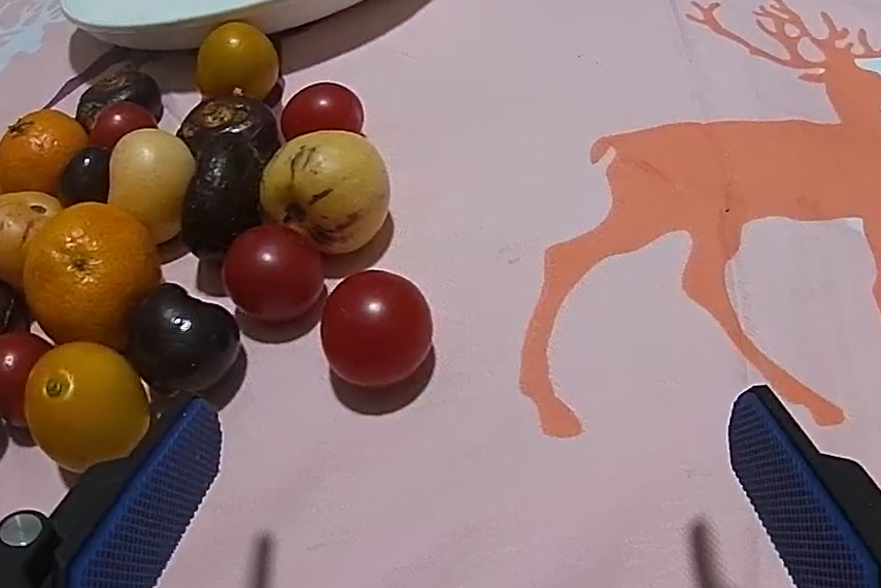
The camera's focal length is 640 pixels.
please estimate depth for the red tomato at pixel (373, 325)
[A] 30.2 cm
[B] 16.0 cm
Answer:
[B] 16.0 cm
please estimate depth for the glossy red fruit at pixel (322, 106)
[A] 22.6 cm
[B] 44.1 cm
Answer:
[A] 22.6 cm
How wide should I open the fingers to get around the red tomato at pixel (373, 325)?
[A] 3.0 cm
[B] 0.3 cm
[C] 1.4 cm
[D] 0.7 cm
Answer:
[A] 3.0 cm
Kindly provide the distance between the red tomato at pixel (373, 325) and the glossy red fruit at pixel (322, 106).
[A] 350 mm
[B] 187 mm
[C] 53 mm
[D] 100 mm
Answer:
[D] 100 mm
